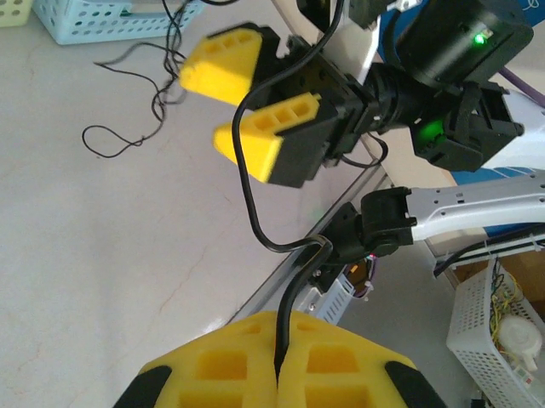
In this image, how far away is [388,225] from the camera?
17.90 inches

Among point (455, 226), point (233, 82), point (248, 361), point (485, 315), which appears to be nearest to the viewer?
point (248, 361)

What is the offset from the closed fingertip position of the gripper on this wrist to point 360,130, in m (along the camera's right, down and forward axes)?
(0.056, -0.083, 0.127)

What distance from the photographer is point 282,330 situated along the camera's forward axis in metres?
0.08

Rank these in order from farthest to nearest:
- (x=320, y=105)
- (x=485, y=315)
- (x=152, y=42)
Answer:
(x=485, y=315) → (x=152, y=42) → (x=320, y=105)

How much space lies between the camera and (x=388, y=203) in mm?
468

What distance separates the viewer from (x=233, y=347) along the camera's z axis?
0.07m

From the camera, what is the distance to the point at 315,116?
7.46 inches

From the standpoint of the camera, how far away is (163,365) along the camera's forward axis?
6.5cm

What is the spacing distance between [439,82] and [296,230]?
1.088 ft

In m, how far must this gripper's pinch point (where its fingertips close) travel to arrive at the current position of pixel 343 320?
0.47

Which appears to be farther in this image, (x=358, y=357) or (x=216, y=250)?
(x=216, y=250)

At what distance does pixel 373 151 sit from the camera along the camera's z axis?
0.80 meters

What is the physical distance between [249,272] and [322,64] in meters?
0.29

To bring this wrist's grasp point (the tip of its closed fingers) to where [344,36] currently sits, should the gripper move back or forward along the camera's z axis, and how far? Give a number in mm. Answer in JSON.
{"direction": "forward", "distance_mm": 114}

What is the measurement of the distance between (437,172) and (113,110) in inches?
25.91

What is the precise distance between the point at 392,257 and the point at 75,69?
0.62m

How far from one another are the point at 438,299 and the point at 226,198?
1.866 ft

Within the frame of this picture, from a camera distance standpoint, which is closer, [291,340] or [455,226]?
[291,340]

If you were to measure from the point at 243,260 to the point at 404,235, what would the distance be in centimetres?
22.1

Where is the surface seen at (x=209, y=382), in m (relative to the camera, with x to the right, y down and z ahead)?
(-0.011, 0.032, 0.059)

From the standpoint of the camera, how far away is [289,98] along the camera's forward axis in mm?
251

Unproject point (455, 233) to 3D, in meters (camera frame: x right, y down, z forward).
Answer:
(0.425, 0.070, 0.776)

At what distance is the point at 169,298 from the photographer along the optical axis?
36.0 cm

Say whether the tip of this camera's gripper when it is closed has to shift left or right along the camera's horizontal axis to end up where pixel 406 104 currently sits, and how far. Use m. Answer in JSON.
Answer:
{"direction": "right", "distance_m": 0.104}

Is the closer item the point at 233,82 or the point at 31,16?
the point at 233,82

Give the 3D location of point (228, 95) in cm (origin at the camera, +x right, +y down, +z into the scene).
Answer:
(-3.3, -8.1, 25.2)
